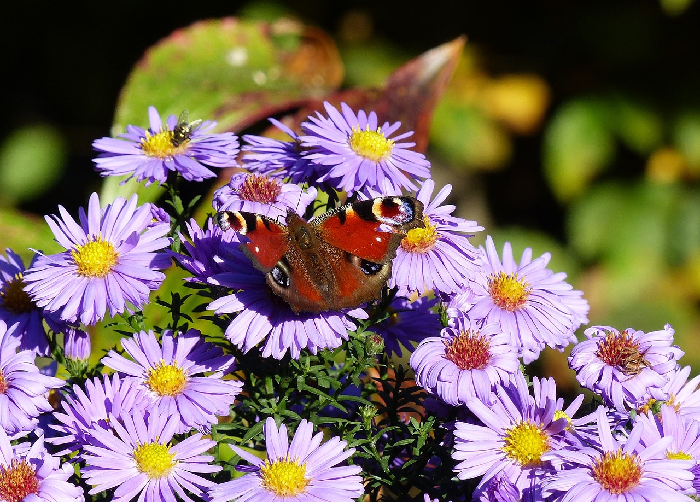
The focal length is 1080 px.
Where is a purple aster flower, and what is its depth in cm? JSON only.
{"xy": [274, 316], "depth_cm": 28.9}
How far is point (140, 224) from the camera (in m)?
0.308
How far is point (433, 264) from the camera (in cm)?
30.2
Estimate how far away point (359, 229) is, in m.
0.298
